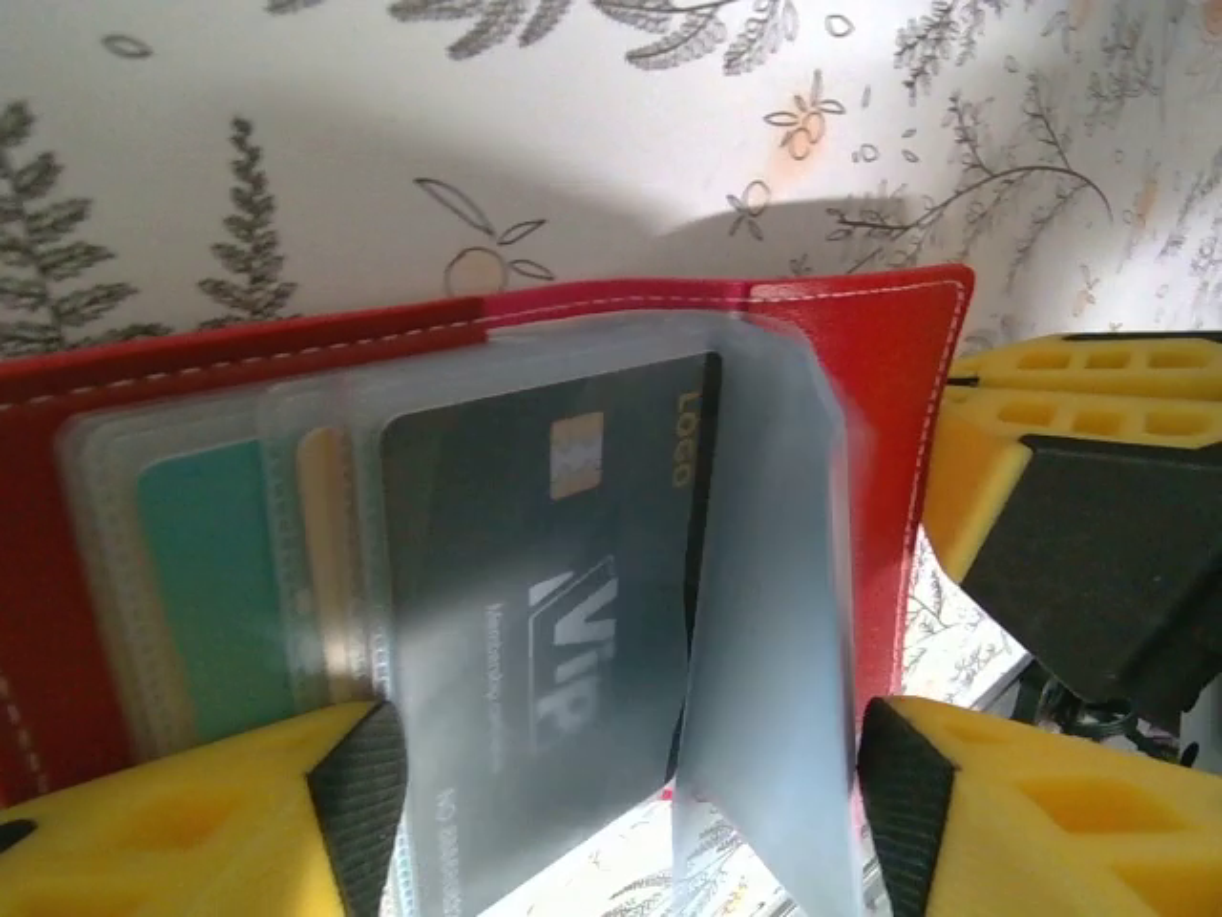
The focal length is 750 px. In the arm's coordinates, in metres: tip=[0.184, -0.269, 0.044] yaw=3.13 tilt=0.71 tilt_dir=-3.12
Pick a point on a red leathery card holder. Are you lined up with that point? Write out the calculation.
Red leathery card holder: at (881, 329)
Where the gripper would land, going straight down: (530, 647)
Gap right in the image ≈ 0.074 m
Gap up in the image ≈ 0.035 m
Image right, in the arm's axes = (cos(yaw), sin(yaw)) = (cos(3.13), sin(3.13)) = (-1.000, 0.012)
Image up, in the arm's axes = (-sin(yaw), cos(yaw)) = (-0.012, -1.000)
Move = gap right × image right + gap up × image up = 0.074 × (-1.000, 0.012) + 0.035 × (-0.012, -1.000) = (-0.074, -0.034) m
New position = tip + move = (0.184, -0.269) + (-0.074, -0.034) = (0.110, -0.303) m
Distance to move = √((-0.074)² + (-0.034)²) = 0.081 m
Lined up (within 0.02 m)? 0.081 ≥ 0.02, so no
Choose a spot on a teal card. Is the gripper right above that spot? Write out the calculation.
Teal card: at (201, 505)
Where the gripper would land, going straight down: (530, 647)
Gap right in the image ≈ -0.036 m
Gap up in the image ≈ 0.036 m
Image right, in the arm's axes = (cos(yaw), sin(yaw)) = (cos(3.13), sin(3.13)) = (-1.000, 0.012)
Image up, in the arm's axes = (-sin(yaw), cos(yaw)) = (-0.012, -1.000)
Move = gap right × image right + gap up × image up = -0.036 × (-1.000, 0.012) + 0.036 × (-0.012, -1.000) = (0.036, -0.036) m
New position = tip + move = (0.184, -0.269) + (0.036, -0.036) = (0.220, -0.305) m
Distance to move = √(0.036² + (-0.036)²) = 0.051 m
Lined up (within 0.02 m)? 0.051 ≥ 0.02, so no
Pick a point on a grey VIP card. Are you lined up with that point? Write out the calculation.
Grey VIP card: at (545, 507)
Where the gripper would land, going straight down: (530, 647)
Gap right in the image ≈ 0.004 m
Gap up in the image ≈ 0.022 m
Image right, in the arm's axes = (cos(yaw), sin(yaw)) = (cos(3.13), sin(3.13)) = (-1.000, 0.012)
Image up, in the arm's axes = (-sin(yaw), cos(yaw)) = (-0.012, -1.000)
Move = gap right × image right + gap up × image up = 0.004 × (-1.000, 0.012) + 0.022 × (-0.012, -1.000) = (-0.004, -0.022) m
New position = tip + move = (0.184, -0.269) + (-0.004, -0.022) = (0.180, -0.291) m
Distance to move = √((-0.004)² + (-0.022)²) = 0.022 m
Lined up (within 0.02 m)? 0.022 ≥ 0.02, so no
